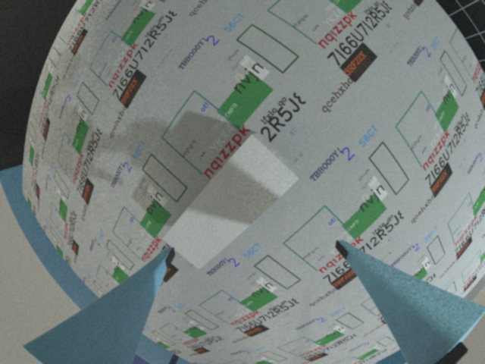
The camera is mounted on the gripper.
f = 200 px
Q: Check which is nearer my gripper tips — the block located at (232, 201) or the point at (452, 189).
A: the block located at (232, 201)
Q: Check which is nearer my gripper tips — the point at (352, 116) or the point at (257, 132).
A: the point at (257, 132)
